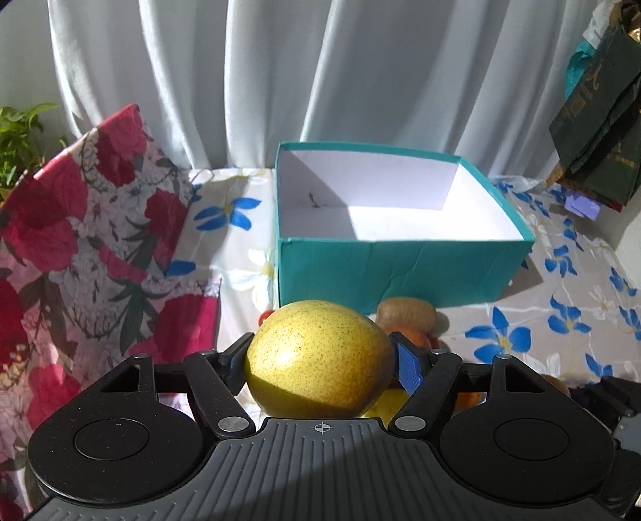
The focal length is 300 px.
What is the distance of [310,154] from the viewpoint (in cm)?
39.8

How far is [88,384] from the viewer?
20.3 cm

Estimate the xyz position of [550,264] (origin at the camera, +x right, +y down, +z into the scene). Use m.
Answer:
(0.413, -0.001, 0.422)

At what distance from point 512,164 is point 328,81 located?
49.9 cm

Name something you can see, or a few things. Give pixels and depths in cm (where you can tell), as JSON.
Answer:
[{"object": "dark green bag", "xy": [601, 140]}, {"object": "plant", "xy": [16, 132]}, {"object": "yellow speckled pear", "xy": [319, 353], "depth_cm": 10.0}, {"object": "open teal box", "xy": [401, 269], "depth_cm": 27.7}, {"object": "red floral cloth", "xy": [80, 261], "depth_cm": 22.8}]

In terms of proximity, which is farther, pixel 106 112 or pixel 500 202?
pixel 106 112

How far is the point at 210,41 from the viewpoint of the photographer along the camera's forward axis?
1.203ft

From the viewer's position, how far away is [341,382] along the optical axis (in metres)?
0.099

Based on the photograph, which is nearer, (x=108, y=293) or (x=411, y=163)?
(x=108, y=293)

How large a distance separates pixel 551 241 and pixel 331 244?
0.515 m

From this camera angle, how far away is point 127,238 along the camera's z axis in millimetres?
304

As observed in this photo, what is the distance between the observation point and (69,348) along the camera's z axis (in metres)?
0.187

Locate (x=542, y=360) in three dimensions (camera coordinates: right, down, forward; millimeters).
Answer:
(282, 122, 289)

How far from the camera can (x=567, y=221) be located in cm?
52.4

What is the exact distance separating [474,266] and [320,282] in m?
0.165

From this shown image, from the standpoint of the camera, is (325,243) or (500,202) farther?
(500,202)

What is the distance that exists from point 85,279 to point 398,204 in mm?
448

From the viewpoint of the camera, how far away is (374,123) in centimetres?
51.4
